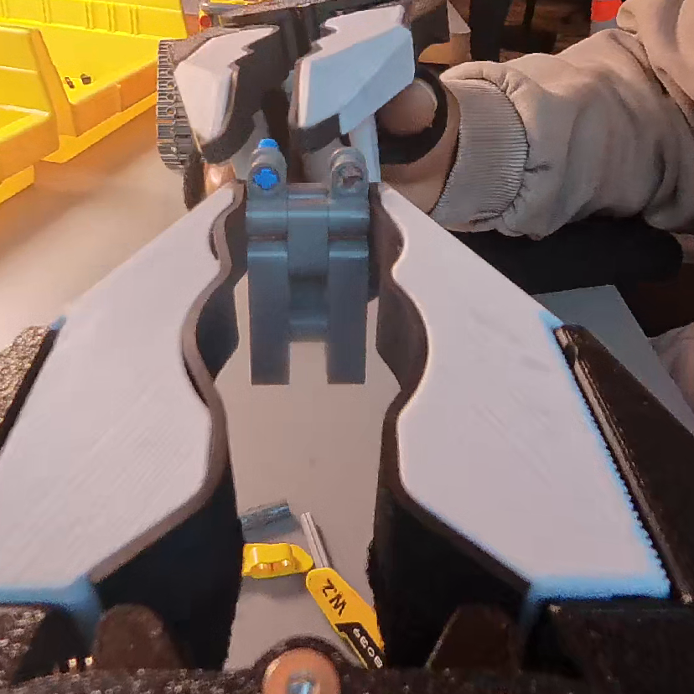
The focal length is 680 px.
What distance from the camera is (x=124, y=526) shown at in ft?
0.231

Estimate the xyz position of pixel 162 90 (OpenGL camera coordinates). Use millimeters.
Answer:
(-139, 195, -473)

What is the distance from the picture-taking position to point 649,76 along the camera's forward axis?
39.1cm

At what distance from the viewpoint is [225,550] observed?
0.267 feet

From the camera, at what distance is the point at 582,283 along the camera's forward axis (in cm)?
40.2

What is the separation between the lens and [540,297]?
0.395 m

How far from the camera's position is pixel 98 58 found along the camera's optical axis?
2.010 feet

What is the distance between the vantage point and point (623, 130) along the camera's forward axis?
14.79 inches

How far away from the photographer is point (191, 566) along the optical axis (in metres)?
0.073

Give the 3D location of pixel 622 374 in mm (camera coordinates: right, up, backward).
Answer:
(35, -2, -91)

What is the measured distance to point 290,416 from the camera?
0.985ft
